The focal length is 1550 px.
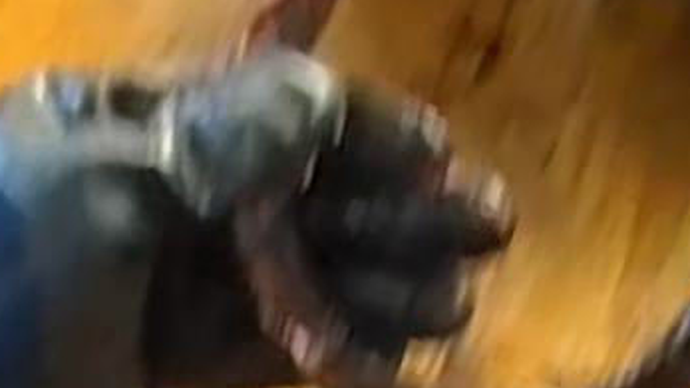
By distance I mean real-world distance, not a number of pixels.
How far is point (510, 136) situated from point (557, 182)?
0.048 m

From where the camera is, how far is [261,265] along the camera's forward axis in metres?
0.369

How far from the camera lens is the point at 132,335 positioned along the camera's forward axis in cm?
35.8

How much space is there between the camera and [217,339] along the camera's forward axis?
0.396m

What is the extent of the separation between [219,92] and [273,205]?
0.101 ft

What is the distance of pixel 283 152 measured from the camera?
0.347 m

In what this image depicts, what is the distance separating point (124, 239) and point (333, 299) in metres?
0.064

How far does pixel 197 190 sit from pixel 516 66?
771 mm

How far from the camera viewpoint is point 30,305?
326 mm

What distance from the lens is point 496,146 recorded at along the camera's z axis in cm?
106.9

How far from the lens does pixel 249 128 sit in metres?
0.340

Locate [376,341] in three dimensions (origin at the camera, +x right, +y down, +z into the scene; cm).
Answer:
(0.8, 3.6, 37.8)

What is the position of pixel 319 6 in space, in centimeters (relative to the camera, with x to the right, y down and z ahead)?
(-0.6, -4.4, 36.0)

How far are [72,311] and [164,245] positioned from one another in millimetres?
30

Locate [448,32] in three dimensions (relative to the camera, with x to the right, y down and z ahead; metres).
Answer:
(0.074, -0.116, 1.105)

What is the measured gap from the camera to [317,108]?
34.8cm

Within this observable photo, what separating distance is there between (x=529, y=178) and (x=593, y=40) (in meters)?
0.112

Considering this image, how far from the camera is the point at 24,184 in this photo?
0.326 m
